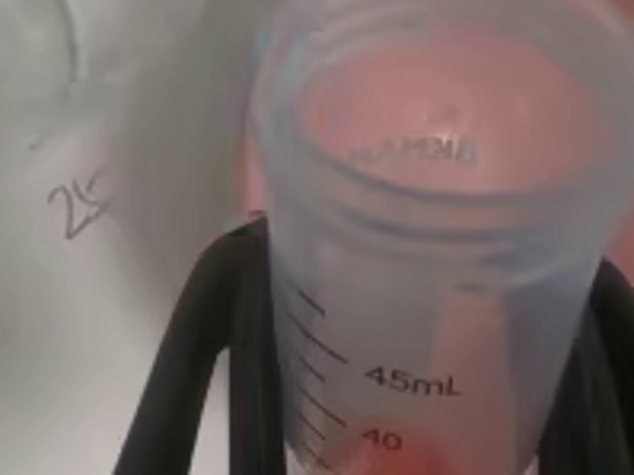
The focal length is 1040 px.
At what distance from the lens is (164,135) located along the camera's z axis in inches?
11.58

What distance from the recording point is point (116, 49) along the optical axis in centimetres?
29.1

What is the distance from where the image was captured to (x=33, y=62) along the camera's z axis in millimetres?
280

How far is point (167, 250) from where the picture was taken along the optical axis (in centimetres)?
29.1

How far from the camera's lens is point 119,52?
0.291 m

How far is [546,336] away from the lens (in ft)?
0.336

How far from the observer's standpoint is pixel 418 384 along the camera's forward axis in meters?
0.103

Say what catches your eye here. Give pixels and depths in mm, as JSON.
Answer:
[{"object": "red tube", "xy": [422, 333], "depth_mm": 99}]

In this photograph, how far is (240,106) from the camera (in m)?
0.304

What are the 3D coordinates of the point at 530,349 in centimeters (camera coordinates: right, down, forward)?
(2.1, 1.1, 10.3)

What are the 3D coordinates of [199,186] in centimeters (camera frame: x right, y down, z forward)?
(-3.4, -1.4, 29.7)
